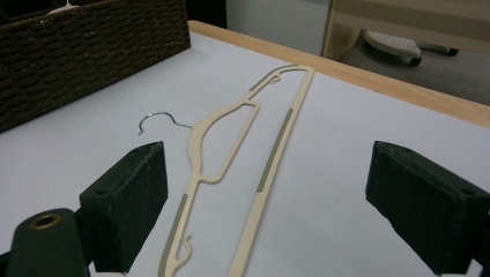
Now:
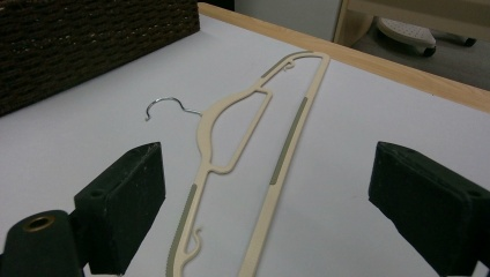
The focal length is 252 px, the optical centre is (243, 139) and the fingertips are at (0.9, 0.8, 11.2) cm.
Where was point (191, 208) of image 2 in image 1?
[182, 217]
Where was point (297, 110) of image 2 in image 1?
[283, 121]
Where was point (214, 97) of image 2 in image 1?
[204, 110]
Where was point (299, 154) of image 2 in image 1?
[285, 162]
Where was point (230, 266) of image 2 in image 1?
[219, 270]
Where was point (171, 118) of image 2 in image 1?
[163, 131]
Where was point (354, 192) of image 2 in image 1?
[338, 196]
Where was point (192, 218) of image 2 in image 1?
[183, 226]
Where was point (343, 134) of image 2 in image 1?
[327, 142]
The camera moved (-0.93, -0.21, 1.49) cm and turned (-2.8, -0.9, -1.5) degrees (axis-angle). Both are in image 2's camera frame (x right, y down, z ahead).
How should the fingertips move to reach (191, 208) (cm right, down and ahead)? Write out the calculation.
Same point in image 1: (182, 217)
Lens distortion: small
Corrected for the turn = (182, 217) rotated by (2.8, 0.9, 1.5) degrees = (185, 202)
Parallax in x = 185 − 191 = -6 px, too small to triangulate
Depth ≈ 23.5 cm
Right of the camera = (x − centre x) × depth / focal length = (191 − 243) × 23.5 / 252 = -4.8 cm
Down from the camera = (y − centre y) × depth / focal length = (208 − 139) × 23.5 / 252 = 6.4 cm
From the fingertips = (right, down, depth) − fingertips = (-4.8, 6.4, 23.5) − (0.9, 0.8, 11.2) = (-5.7, 5.6, 12.3) cm
Between the fingers? no
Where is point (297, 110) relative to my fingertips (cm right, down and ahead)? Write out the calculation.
Same point in image 1: (283, 121)
Lens distortion: small
Corrected for the turn = (283, 121) rotated by (2.8, 0.9, 1.5) degrees = (288, 110)
Parallax in x = 288 − 297 = -9 px, too small to triangulate
Depth ≈ 32.8 cm
Right of the camera = (x − centre x) × depth / focal length = (297 − 243) × 32.8 / 252 = 7.0 cm
Down from the camera = (y − centre y) × depth / focal length = (110 − 139) × 32.8 / 252 = -3.8 cm
From the fingertips = (right, down, depth) − fingertips = (7.0, -3.8, 32.8) − (0.9, 0.8, 11.2) = (6.1, -4.6, 21.6) cm
Between the fingers? no
